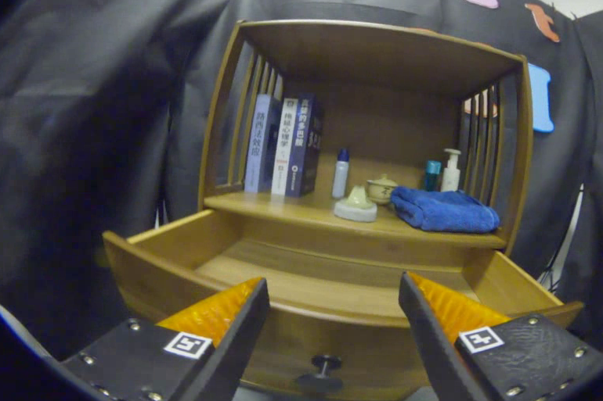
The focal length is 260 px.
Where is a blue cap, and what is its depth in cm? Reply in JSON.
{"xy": [344, 156], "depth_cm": 62.4}
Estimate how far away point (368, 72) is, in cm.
58.7
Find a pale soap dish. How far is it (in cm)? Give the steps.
Pixel: (356, 206)
Endpoints: (340, 200), (377, 207)
Span in the image = √((377 - 340)² + (207 - 200)²) = 38 px
Actual span ≈ 6.5 cm
Distance = focal length · actual span / span in the image = 260 · 6.5 / 38 = 44.5 cm
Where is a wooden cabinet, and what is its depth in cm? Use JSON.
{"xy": [368, 48], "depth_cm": 44.9}
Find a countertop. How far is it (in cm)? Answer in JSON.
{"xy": [297, 211], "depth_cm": 43.7}
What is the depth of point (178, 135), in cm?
66.3
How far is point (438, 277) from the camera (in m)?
0.475
